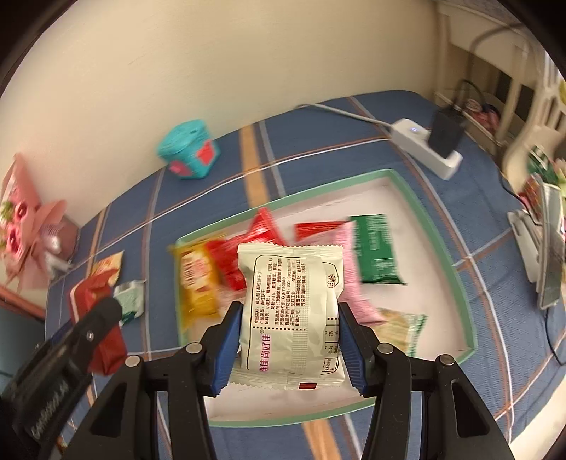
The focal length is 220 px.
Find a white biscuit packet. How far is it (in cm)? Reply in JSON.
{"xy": [289, 317], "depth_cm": 10.5}
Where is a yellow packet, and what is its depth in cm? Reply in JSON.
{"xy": [110, 262], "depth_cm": 28.7}
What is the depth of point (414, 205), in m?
0.215
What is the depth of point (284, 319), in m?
0.105
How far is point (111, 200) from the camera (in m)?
0.421
